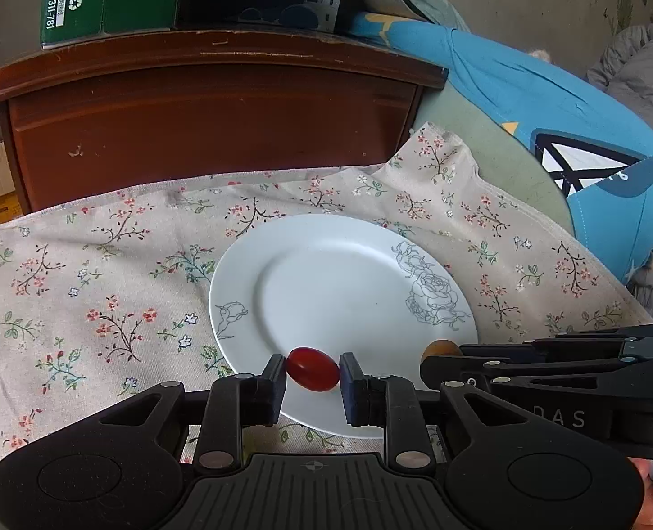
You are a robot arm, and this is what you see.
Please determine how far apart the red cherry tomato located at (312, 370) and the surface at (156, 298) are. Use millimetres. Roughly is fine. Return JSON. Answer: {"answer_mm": 140}
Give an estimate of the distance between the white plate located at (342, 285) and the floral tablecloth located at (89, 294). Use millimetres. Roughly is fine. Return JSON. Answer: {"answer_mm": 198}
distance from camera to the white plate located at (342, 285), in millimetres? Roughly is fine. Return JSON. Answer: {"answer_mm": 265}
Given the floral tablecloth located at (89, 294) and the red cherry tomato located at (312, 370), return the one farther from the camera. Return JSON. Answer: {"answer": "floral tablecloth"}
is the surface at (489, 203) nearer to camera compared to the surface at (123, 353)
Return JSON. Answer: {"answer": false}
